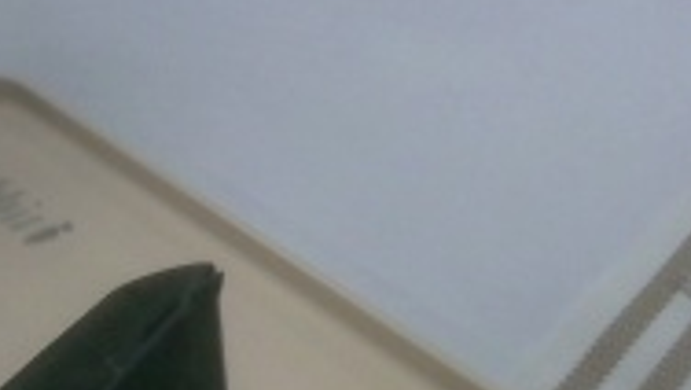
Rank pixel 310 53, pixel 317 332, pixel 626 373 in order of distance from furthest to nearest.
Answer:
pixel 310 53 → pixel 317 332 → pixel 626 373

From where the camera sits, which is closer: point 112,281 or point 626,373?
point 626,373

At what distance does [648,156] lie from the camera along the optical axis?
35.5cm

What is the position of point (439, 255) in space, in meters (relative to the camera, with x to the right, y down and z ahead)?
(0.039, 0.025, 0.325)

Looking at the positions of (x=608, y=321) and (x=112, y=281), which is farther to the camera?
(x=112, y=281)

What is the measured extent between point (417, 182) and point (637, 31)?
169 millimetres

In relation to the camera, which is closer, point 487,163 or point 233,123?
point 487,163

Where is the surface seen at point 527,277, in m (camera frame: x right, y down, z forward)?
(0.073, 0.033, 0.311)

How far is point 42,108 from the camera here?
0.42 m

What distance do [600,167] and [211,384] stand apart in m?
0.30

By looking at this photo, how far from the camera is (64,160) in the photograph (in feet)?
1.29

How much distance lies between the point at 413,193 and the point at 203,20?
0.20 meters

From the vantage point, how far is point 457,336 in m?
0.29

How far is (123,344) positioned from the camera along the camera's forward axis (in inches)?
3.06

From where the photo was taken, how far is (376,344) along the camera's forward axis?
0.29m

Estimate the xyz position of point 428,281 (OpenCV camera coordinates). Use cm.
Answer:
(3.4, 3.5, 31.6)

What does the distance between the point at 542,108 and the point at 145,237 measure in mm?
194

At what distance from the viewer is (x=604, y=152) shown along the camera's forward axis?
0.36 m

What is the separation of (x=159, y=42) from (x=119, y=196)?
0.13 m

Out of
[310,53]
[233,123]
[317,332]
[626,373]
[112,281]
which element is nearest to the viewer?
[626,373]

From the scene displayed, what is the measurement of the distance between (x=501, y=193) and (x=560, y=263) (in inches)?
1.89

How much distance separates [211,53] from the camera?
457 millimetres

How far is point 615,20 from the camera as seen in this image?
1.444 feet
